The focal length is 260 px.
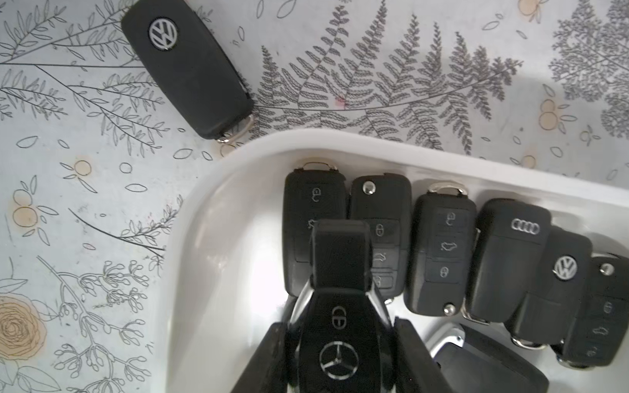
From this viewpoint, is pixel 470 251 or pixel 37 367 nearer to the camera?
pixel 470 251

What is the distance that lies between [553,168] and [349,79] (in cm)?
13.1

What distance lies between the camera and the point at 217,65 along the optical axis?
12.5 centimetres

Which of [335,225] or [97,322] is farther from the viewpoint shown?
[97,322]

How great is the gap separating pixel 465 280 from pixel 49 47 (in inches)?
9.65

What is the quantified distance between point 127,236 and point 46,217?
0.044 m

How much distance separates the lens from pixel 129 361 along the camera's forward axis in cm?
17.4

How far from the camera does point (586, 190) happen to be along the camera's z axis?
0.259ft

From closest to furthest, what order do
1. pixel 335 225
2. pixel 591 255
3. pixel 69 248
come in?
pixel 335 225 < pixel 591 255 < pixel 69 248

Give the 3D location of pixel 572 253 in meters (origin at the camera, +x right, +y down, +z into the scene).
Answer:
(0.141, 0.029, 0.130)

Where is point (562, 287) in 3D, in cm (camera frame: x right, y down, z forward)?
(13.6, 4.7, 13.3)

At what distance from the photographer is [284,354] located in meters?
0.090

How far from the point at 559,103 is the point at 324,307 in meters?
0.168

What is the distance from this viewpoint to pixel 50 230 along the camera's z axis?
6.30 inches

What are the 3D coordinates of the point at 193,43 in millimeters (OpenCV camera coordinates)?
(-55, -67, 123)

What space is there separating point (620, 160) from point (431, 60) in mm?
129

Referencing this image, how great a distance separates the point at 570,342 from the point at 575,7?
0.178 metres

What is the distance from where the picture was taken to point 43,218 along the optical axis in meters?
0.159

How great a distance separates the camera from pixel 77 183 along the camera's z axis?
154mm

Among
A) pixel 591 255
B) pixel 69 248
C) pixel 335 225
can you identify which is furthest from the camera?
pixel 69 248

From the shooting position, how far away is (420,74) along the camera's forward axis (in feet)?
0.444

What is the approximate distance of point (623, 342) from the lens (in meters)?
0.139

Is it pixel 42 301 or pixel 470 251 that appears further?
pixel 42 301
